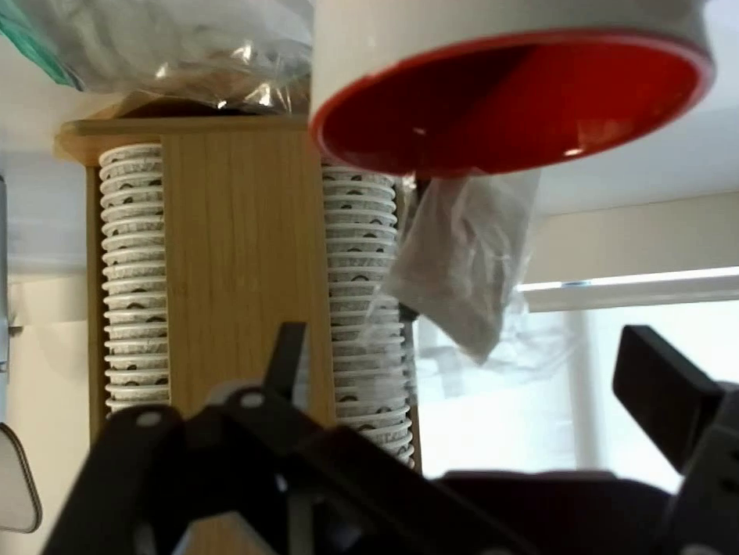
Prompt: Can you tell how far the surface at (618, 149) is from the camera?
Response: 56.9 centimeters

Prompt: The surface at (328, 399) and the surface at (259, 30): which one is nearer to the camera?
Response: The surface at (259, 30)

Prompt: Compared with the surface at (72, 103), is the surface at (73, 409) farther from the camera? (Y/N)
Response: Y

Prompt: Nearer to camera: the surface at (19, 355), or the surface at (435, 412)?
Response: The surface at (435, 412)

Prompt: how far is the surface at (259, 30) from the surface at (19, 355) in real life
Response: 140.6 centimeters

